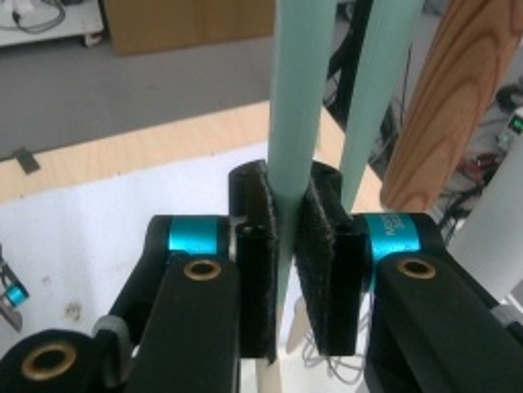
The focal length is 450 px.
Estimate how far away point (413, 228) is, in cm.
8.0
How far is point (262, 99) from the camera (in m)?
1.72
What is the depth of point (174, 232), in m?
0.08
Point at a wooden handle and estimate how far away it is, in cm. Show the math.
Location: (470, 70)
Edge pixels: (431, 49), (499, 82)
Size in pixels = sqrt((499 - 431)^2 + (82 - 49)^2) = 76 px
Real size ≈ 2.0 cm
Depth = focal length * real size / size in pixels = 450 * 2.0 / 76 = 11.8 cm
